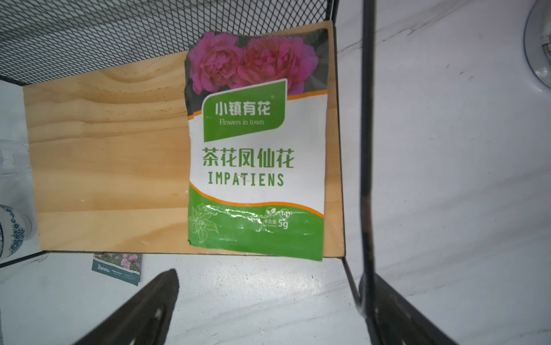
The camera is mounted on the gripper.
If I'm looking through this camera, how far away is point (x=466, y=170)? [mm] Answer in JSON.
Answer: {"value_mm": 262}
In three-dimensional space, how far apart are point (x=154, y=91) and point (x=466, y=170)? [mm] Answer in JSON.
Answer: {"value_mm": 383}
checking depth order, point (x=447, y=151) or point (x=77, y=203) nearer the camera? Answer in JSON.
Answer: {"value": "point (x=77, y=203)"}
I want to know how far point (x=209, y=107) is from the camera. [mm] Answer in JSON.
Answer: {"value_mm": 143}
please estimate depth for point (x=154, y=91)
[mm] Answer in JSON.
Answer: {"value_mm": 160}
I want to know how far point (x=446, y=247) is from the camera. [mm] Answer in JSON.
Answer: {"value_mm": 270}
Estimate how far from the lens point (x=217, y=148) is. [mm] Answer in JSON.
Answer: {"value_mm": 142}
